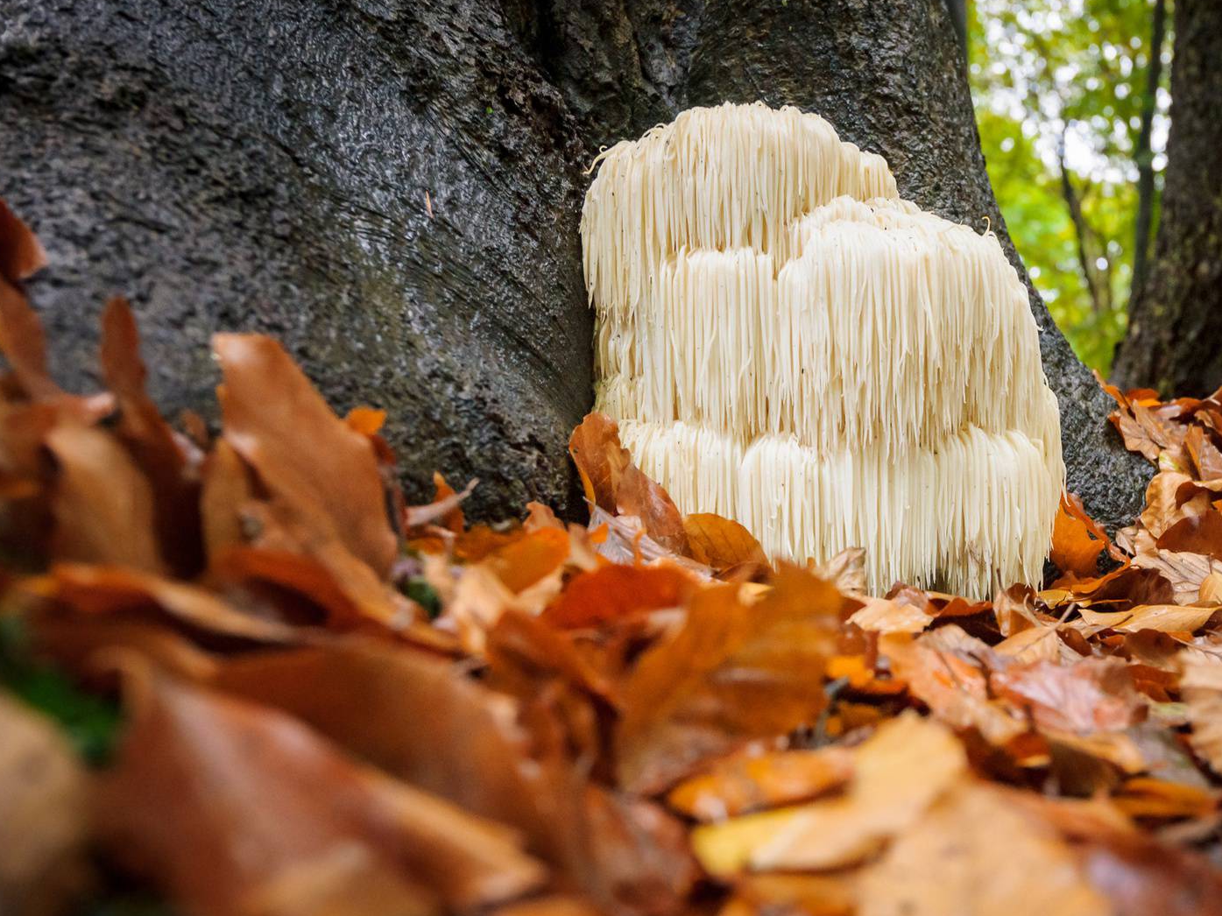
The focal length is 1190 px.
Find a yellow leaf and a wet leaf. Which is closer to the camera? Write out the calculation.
Yellow leaf: pixel (851, 817), depth ≈ 27.1 cm
Wet leaf: pixel (304, 453), depth ≈ 33.3 cm
Comparison: 27.1 < 33.3
Closer: yellow leaf
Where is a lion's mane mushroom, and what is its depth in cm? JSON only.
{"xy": [820, 352], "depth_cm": 50.4}
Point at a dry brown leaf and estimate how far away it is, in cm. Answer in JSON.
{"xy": [275, 810], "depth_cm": 21.0}
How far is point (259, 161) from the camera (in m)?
0.45
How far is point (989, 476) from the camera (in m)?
0.54
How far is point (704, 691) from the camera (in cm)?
30.8
